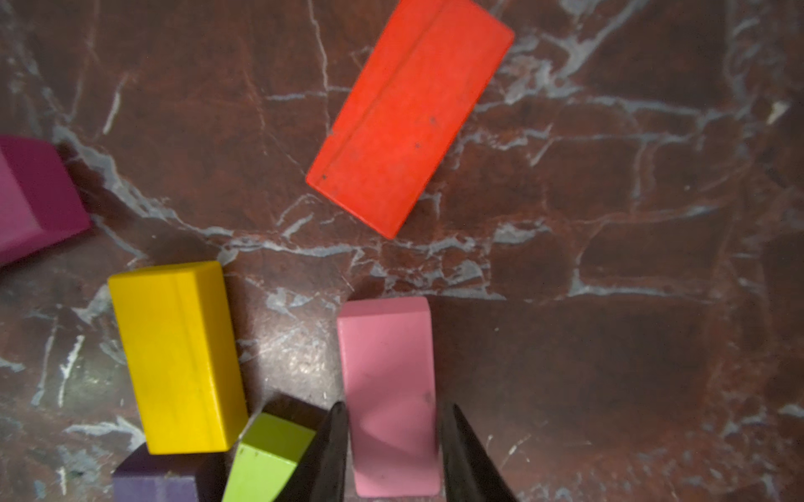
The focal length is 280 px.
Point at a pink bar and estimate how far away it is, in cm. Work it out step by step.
Position in the image: (383, 328)
Edges: (346, 401), (435, 395)
Span in pixels = sqrt((435 - 346)**2 + (401 - 395)**2) = 89 px
Actual span ~ 2.8 cm
Depth = focal length * actual span / span in pixels = 280 * 2.8 / 89 = 8.8 cm
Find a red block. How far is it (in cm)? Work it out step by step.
Position in the image: (442, 46)
Edges: (359, 77), (455, 135)
Span in pixels = sqrt((455 - 359)**2 + (135 - 77)**2) = 112 px
Actual span ~ 3.0 cm
Depth = focal length * actual span / span in pixels = 280 * 3.0 / 112 = 7.5 cm
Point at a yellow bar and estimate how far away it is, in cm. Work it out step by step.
Position in the image: (171, 306)
Edges: (163, 266), (196, 452)
Span in pixels = sqrt((196 - 163)**2 + (452 - 266)**2) = 189 px
Actual span ~ 6.1 cm
Depth = focal length * actual span / span in pixels = 280 * 6.1 / 189 = 9.0 cm
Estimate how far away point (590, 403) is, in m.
0.10
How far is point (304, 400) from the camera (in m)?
0.11
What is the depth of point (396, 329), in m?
0.09
